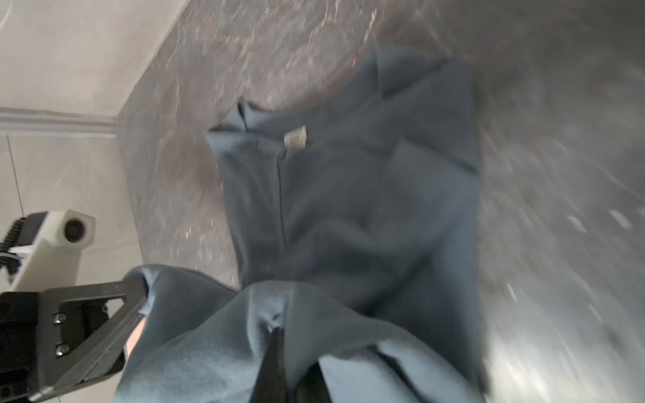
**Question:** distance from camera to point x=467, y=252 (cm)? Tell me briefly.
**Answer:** 15.9 cm.

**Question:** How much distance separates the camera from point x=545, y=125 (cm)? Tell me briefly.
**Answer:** Looks like 13.8 cm.

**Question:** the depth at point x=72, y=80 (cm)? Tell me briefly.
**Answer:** 40.4 cm or so.

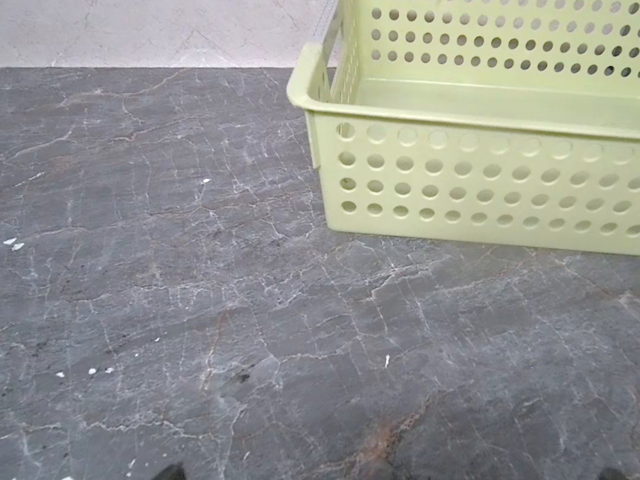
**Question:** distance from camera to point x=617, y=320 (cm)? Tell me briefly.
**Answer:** 19.2 cm.

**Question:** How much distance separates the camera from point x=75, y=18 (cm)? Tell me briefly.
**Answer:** Looks like 42.9 cm.

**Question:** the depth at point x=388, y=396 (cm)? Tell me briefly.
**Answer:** 18.3 cm or so.

